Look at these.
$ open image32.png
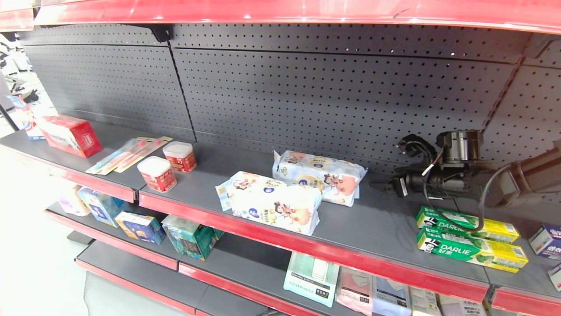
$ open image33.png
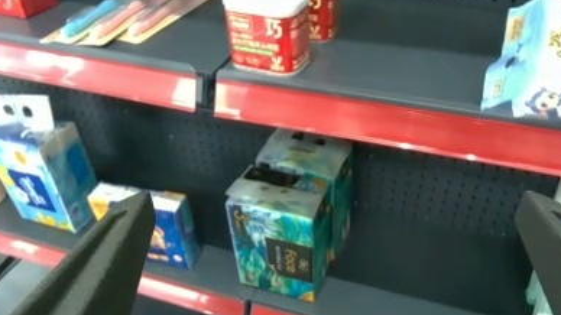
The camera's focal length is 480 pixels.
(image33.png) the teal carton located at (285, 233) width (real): 15.0 centimetres.
